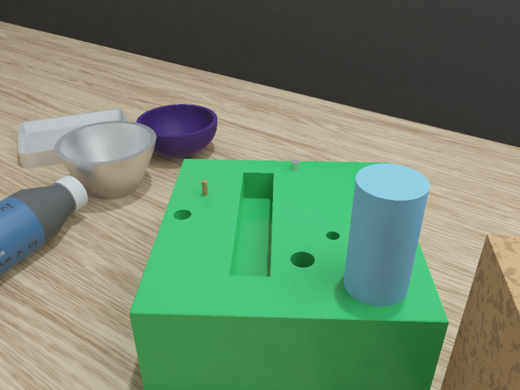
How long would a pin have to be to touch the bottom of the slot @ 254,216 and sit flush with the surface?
2.2 cm
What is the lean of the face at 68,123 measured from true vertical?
1 deg
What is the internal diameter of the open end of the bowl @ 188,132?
7.7 cm
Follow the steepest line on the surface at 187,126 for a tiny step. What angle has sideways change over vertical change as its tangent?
38 deg
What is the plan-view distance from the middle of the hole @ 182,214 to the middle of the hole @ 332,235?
9.7 cm
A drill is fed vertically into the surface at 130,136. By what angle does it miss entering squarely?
69 deg
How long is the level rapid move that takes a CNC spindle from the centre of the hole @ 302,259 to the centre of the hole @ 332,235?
3.0 cm
